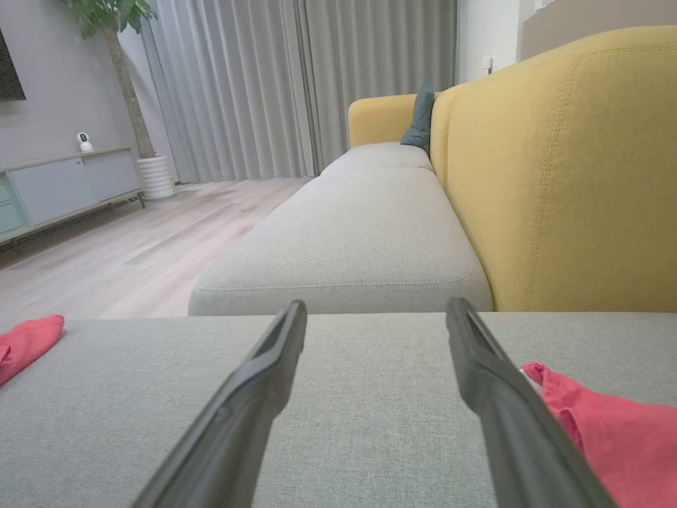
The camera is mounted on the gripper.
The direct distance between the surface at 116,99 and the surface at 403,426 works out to 3.9 m.
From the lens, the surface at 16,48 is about 2.5 m away.
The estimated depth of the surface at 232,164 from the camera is 3.9 m.
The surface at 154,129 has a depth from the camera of 3.7 m.
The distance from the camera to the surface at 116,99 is 3.3 m.
